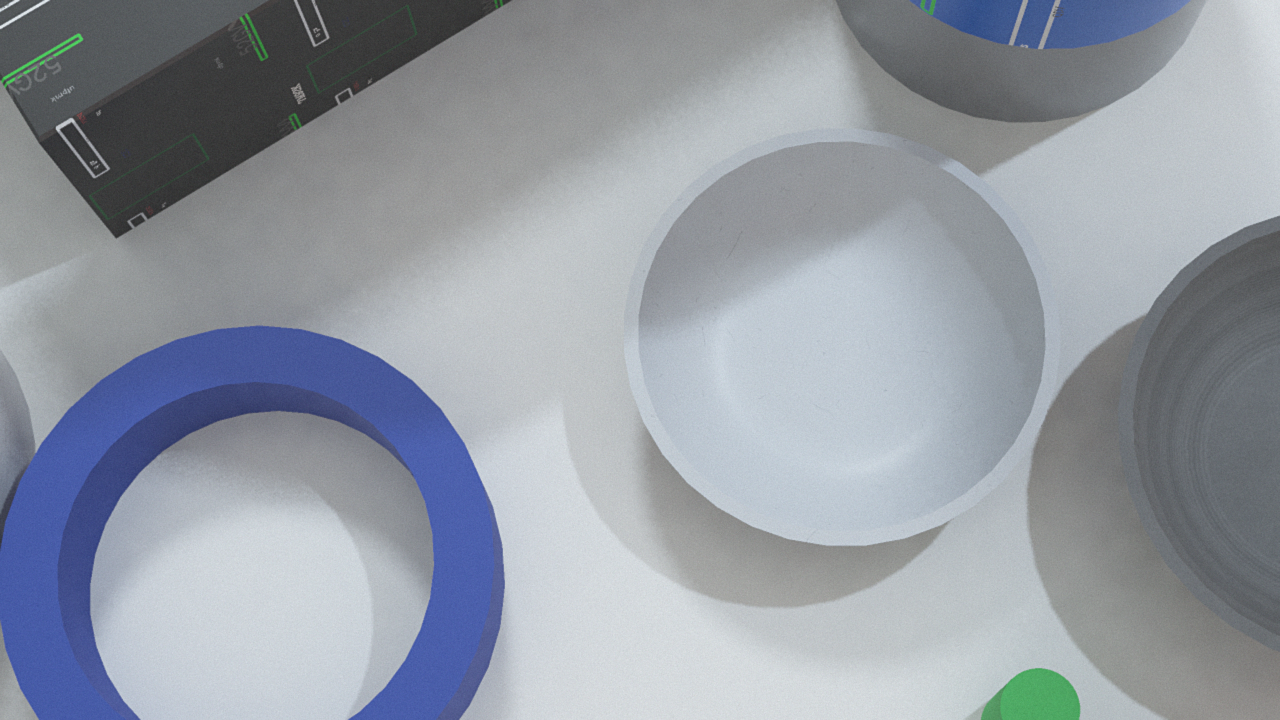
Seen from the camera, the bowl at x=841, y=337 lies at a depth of 463 mm.
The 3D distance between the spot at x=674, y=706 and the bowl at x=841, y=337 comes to 86 mm.
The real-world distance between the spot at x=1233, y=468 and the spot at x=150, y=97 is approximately 236 mm.
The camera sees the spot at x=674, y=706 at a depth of 446 mm.
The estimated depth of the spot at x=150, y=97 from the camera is 432 mm.
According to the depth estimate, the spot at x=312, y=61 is 459 mm from the camera.
